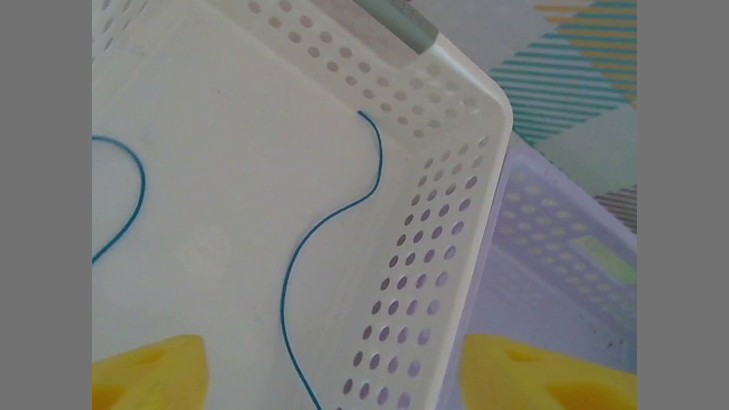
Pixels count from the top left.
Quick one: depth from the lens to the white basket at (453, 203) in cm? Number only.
25.0
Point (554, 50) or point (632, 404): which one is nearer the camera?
point (632, 404)
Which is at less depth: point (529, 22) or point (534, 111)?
point (529, 22)
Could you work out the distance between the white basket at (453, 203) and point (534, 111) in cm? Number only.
18.7
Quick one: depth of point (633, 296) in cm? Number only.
33.9
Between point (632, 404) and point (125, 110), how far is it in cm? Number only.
23.8
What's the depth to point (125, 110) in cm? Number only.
22.1
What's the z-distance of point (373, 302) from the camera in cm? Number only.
25.7
